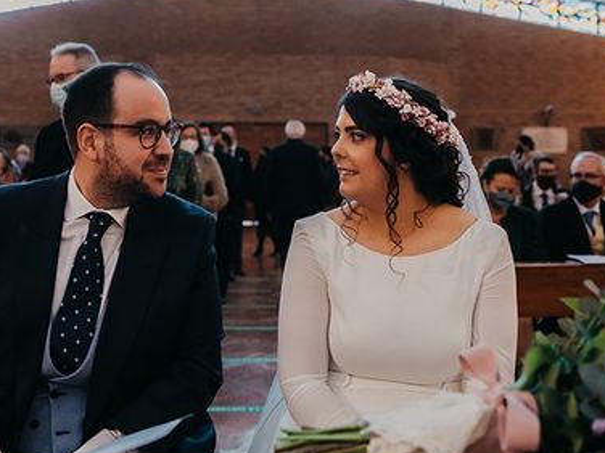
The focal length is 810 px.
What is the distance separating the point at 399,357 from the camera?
220 centimetres

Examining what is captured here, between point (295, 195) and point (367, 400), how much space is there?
5895 mm

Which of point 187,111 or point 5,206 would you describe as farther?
point 187,111

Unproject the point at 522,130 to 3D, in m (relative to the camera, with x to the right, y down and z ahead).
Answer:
(4.31, -1.88, 15.76)

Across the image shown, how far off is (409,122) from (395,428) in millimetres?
1306

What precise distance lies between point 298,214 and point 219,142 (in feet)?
5.09

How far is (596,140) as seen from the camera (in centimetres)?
1553

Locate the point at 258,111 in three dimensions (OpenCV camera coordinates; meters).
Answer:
(-0.88, -2.29, 15.88)

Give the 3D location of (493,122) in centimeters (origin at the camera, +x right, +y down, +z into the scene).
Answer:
(375, -204, 1579)

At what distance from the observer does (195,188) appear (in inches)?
224

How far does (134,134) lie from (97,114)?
11 cm

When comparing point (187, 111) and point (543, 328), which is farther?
point (187, 111)

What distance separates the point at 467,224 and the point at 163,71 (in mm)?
14123

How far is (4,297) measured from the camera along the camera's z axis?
6.55ft

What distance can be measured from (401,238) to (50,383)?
102cm

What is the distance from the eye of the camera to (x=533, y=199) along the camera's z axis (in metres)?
7.10

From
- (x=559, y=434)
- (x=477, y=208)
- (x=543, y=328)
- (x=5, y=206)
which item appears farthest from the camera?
(x=543, y=328)

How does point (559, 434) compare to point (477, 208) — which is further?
point (477, 208)

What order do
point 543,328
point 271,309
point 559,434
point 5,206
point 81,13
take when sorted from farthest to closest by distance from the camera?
point 81,13, point 271,309, point 543,328, point 5,206, point 559,434

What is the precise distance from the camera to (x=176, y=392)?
6.75 feet

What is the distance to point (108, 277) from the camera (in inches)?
82.4

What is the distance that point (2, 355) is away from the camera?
1.99 meters

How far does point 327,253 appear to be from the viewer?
228cm
